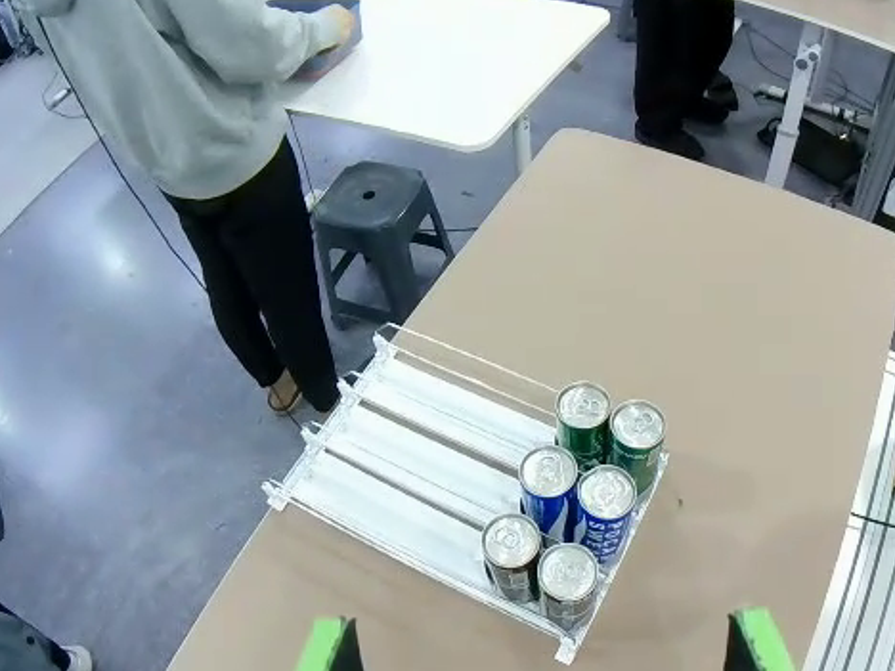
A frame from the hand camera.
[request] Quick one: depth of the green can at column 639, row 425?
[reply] about 0.624 meters
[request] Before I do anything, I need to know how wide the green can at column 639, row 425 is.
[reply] about 0.045 meters
